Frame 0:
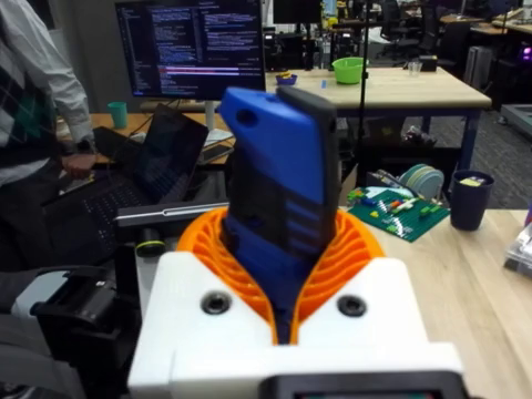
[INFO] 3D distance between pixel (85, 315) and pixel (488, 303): 57 centimeters
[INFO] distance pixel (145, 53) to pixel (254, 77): 43 centimeters
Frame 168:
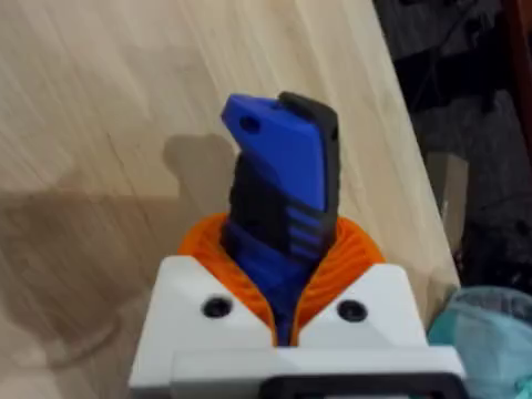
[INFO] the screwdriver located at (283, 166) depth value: 16 centimeters
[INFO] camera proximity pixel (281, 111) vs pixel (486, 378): pixel (281, 111)
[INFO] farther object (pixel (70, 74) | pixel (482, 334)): pixel (482, 334)
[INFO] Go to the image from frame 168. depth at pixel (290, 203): 16 centimeters
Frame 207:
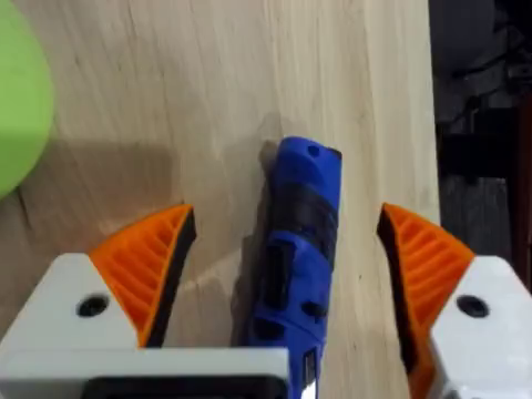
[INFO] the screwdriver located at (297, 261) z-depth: 21 centimeters
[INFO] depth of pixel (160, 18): 18 centimeters
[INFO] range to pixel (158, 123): 19 centimeters
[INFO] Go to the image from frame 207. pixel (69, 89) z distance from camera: 16 centimeters
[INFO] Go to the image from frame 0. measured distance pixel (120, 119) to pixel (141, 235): 152 centimeters
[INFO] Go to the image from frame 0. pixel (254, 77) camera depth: 142 centimeters
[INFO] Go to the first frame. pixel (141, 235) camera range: 27 centimeters
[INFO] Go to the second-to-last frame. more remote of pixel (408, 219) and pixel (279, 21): pixel (408, 219)
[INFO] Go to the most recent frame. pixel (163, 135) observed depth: 19 centimeters
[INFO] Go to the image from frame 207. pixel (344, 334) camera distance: 30 centimeters
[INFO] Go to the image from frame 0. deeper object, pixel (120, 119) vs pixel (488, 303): pixel (120, 119)
